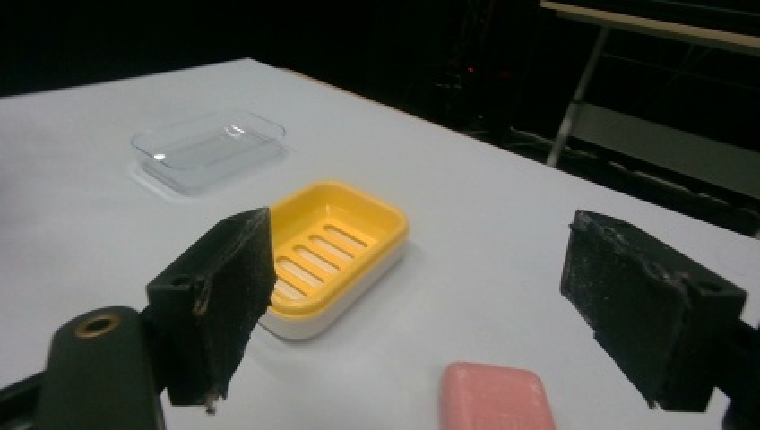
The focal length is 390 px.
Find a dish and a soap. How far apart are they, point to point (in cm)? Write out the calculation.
Dish: at (327, 251), depth ≈ 29.7 cm
Soap: at (497, 400), depth ≈ 19.6 cm
Difference in the image plane ≈ 11.9 cm
Depth difference = 29.7 − 19.6 = 10.1 cm
Straight-line distance = √(difference in the image plane² + depth difference²) = √(11.9² + 10.1²) = 15.6 cm
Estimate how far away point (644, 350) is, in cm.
7.2
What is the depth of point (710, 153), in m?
1.488
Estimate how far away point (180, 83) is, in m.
0.575
